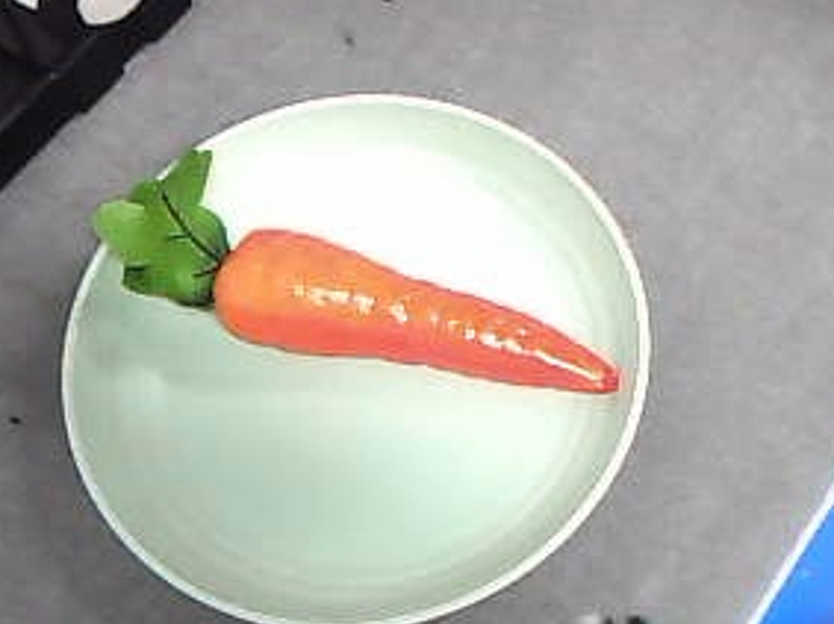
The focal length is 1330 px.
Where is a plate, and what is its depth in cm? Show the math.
Location: (302, 493)
Edges: (162, 575), (558, 159)
Span in pixels = √((558 - 162)² + (575 - 159)²) = 574 px
Actual span ≈ 19.6 cm
Distance from the camera = focal length × actual span / span in pixels = 1330 × 19.6 / 574 = 45.4 cm
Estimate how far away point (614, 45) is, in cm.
53.3
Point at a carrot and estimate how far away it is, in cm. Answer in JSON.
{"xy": [287, 289], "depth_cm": 45.7}
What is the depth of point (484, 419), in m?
0.47
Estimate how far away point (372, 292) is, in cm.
46.2
